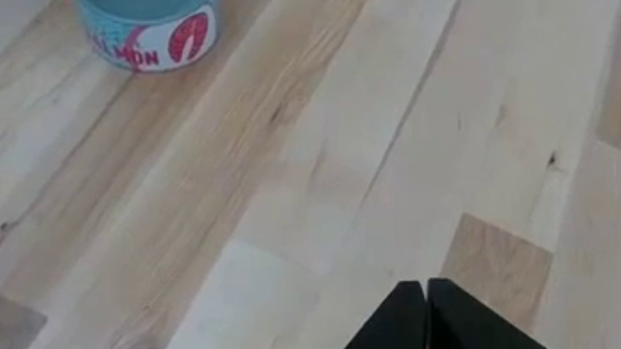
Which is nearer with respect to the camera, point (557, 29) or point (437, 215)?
point (437, 215)

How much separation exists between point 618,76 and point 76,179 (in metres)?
0.286

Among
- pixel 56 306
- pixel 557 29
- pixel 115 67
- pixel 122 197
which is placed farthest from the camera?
pixel 557 29

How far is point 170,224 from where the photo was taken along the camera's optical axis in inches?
9.91

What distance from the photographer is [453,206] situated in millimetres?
267

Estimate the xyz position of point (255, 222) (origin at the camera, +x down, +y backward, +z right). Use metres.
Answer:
(0.021, -0.255, -0.023)

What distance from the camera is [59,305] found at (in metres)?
0.233

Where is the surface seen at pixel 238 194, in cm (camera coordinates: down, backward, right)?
(0.9, -26.0, -3.1)

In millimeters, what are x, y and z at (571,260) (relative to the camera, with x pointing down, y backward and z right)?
(40, -259, 123)

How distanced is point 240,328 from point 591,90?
22.5 centimetres

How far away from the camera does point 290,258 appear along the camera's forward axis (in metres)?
0.249

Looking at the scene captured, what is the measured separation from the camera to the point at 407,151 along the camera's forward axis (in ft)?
0.915

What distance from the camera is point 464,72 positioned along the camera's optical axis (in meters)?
0.305

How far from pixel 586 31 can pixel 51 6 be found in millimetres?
288

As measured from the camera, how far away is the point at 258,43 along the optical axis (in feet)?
0.985

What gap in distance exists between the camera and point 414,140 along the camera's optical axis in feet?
0.925

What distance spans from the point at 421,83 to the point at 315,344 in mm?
145

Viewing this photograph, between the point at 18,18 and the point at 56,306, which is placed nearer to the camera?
the point at 56,306

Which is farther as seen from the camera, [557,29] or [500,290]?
[557,29]

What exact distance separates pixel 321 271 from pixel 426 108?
0.103m

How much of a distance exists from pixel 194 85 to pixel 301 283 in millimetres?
110

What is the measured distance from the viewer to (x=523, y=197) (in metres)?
0.273

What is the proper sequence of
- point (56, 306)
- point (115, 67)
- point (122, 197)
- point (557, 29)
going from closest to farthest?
point (56, 306) → point (122, 197) → point (115, 67) → point (557, 29)
